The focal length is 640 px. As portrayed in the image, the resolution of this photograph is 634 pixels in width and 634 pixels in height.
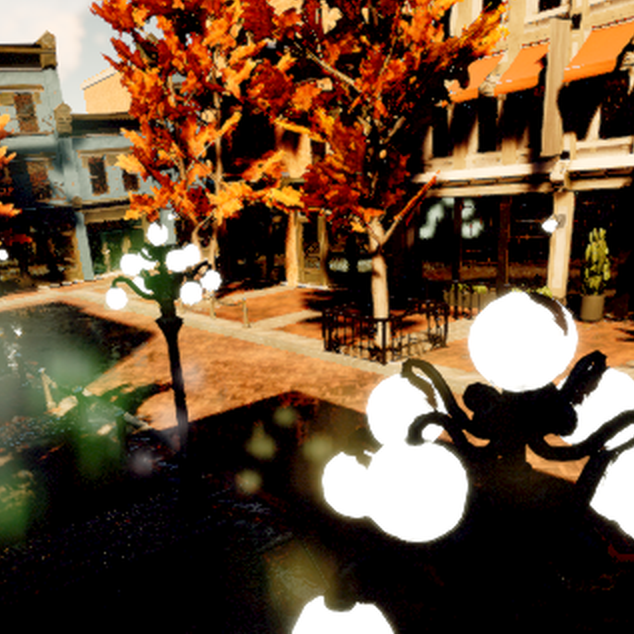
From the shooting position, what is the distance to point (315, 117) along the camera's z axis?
14.7 m

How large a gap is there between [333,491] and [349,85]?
44.6 feet

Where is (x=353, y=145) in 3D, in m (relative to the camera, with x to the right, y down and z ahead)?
(0.61, -3.28, 13.84)

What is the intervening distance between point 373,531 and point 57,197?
1130 inches

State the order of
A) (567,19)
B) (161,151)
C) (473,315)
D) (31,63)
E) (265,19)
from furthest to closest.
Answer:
(31,63), (161,151), (473,315), (567,19), (265,19)

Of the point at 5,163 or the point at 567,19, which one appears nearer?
the point at 567,19

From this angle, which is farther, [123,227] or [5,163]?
[123,227]

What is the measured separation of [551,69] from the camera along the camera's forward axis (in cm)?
1697

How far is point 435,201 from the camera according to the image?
69.9 ft

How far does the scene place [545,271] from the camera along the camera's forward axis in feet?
61.9

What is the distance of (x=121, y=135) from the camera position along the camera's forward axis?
34.8 meters

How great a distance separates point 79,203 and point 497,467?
3446cm

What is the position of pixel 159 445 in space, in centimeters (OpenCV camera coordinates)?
(-270, 219, 1051)

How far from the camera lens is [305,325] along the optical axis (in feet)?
63.1

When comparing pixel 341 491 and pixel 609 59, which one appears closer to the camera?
pixel 341 491

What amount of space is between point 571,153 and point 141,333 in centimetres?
1279

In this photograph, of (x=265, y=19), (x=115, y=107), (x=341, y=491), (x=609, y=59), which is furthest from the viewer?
(x=115, y=107)

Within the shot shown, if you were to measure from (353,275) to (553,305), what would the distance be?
22268 millimetres

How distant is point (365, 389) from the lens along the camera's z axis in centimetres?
1338

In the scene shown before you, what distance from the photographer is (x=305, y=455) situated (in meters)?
10.2

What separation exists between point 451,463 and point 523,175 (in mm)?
18097

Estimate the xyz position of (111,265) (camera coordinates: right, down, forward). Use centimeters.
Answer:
(-1171, -284, 3607)

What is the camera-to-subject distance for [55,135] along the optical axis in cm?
3263
